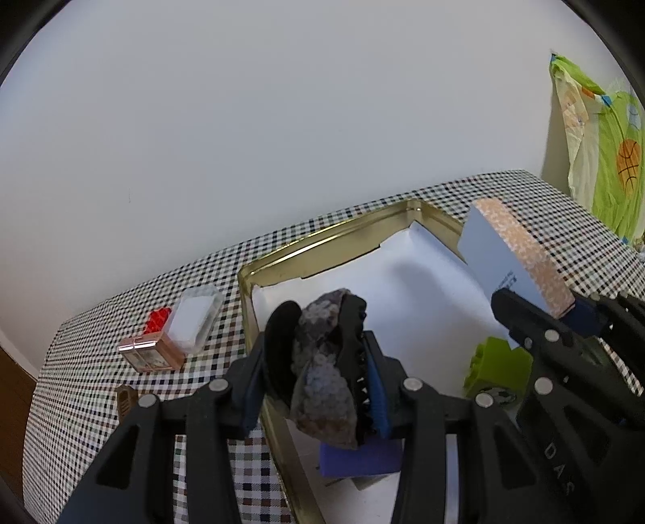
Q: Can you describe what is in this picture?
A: Black gripper jaws hold a rough grey rock over a gold-rimmed tray with a few blocks in it, on a checkered cloth with small items to the left and a colourful bag at the upper right.
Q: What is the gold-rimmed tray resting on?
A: A black and white checkered cloth
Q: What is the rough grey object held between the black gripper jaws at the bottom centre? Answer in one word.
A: Rock
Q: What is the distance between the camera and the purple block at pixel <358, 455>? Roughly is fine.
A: 8 centimetres
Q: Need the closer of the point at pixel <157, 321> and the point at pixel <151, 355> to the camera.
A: the point at pixel <151, 355>
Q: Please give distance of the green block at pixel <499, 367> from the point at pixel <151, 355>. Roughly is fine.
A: 28 centimetres
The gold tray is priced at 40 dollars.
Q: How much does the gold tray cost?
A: 40 dollars
